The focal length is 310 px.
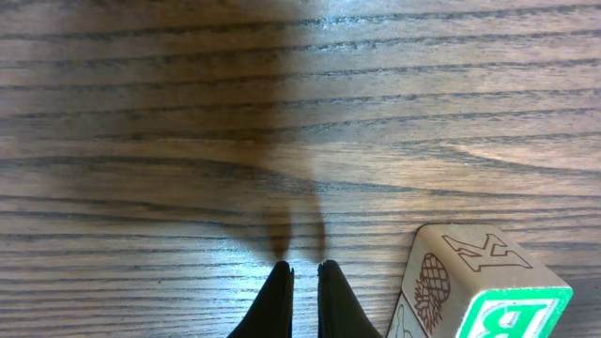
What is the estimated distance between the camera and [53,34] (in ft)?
0.22

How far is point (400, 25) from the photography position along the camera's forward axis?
76 millimetres

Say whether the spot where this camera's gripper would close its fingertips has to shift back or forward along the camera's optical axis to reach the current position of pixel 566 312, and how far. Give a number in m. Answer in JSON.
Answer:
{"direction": "forward", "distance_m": 0.040}

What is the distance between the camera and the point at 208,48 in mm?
72

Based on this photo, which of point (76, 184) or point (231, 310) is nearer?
point (76, 184)

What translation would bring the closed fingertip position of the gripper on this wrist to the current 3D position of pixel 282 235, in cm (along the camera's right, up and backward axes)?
(-0.5, 1.3, -0.1)

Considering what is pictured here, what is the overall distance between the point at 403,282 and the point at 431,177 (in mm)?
42

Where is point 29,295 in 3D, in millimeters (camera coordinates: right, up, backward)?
(-83, -38, -93)

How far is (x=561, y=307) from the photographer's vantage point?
0.271 ft

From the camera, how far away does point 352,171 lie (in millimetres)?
91

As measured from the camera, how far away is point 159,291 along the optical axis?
99 mm

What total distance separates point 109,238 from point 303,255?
0.06m

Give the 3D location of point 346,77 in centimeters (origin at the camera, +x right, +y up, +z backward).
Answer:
(1.2, 2.4, -8.0)

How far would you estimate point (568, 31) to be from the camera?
0.272 feet

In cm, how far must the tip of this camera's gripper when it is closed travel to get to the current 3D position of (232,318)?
3.3

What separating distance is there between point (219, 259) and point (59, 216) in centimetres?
4.6

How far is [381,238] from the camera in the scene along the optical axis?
103 mm

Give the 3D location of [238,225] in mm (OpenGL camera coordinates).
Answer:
(-19, -17, -93)

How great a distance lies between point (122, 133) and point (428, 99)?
0.270 feet

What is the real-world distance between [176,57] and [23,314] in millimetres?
95

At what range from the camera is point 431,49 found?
0.08 meters

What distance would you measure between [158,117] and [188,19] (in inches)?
0.98

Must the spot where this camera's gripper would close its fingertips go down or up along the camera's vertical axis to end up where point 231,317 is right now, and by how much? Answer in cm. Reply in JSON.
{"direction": "down", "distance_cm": 1.9}

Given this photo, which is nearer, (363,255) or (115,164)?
(115,164)

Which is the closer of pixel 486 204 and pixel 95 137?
pixel 95 137
